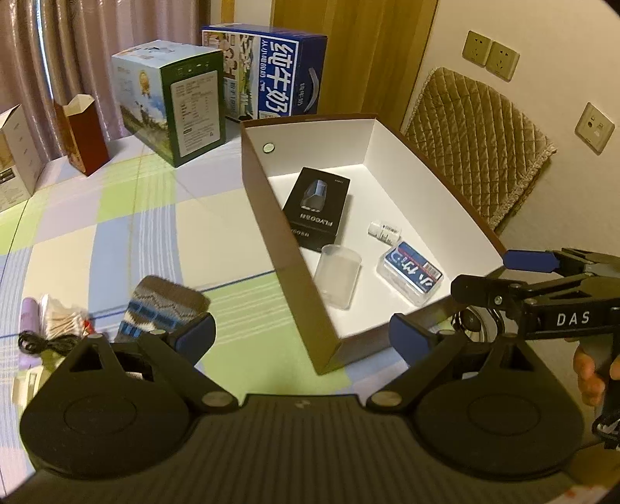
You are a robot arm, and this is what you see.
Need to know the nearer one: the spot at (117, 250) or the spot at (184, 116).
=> spot at (117, 250)
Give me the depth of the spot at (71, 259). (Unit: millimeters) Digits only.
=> 329
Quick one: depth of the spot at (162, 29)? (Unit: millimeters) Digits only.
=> 891
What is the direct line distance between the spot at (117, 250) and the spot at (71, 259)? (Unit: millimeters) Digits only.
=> 85
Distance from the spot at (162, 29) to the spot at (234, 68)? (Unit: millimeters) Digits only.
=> 871
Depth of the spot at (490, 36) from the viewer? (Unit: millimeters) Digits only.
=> 474
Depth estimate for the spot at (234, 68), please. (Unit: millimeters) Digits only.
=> 497
